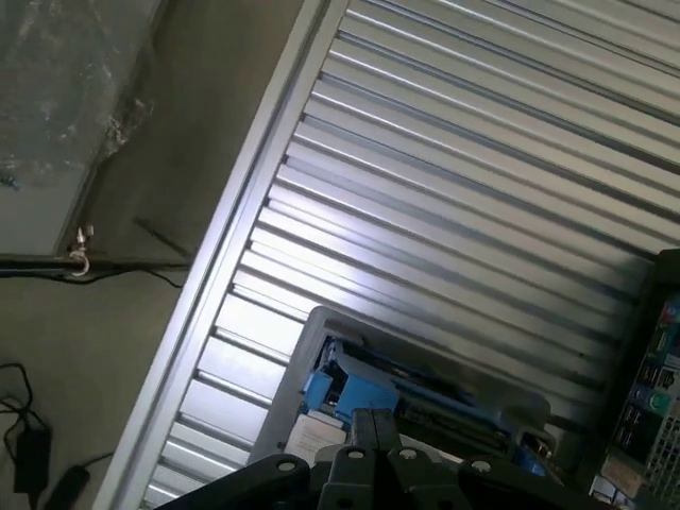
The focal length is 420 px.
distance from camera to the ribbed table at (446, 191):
0.356 m.
